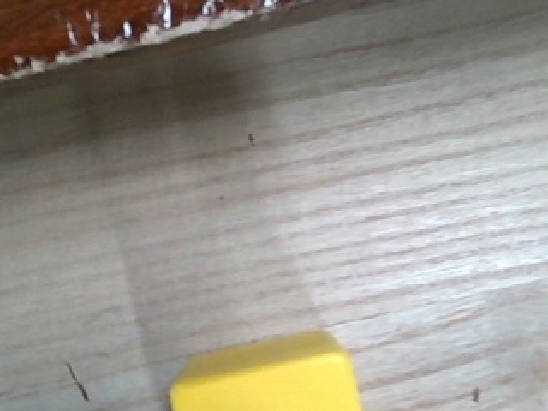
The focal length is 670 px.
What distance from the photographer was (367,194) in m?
0.227

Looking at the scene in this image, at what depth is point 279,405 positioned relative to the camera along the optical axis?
0.173 metres

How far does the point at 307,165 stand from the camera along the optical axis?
0.227m

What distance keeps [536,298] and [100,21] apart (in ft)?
0.549

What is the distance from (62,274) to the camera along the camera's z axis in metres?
0.223

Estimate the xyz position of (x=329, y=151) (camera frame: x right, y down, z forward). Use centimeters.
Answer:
(1.9, -1.8, 22.7)

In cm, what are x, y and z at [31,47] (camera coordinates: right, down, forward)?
(-5.0, -3.2, 13.9)

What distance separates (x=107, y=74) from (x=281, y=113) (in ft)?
0.197

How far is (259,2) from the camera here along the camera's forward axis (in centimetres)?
14.1

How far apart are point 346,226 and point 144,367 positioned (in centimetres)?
8.4

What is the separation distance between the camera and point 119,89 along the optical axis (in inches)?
8.93

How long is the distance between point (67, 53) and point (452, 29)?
0.140 metres

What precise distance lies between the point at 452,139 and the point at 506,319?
0.064 m

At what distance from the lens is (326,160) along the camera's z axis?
227 millimetres

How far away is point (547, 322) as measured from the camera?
0.225 m

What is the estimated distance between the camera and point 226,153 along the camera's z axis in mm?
227

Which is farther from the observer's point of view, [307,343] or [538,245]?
[538,245]

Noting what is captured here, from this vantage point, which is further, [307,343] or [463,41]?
[463,41]

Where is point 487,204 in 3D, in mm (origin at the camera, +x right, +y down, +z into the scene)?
(72, 0, 227)

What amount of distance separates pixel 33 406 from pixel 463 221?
160 millimetres

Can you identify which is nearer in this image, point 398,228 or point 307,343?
point 307,343
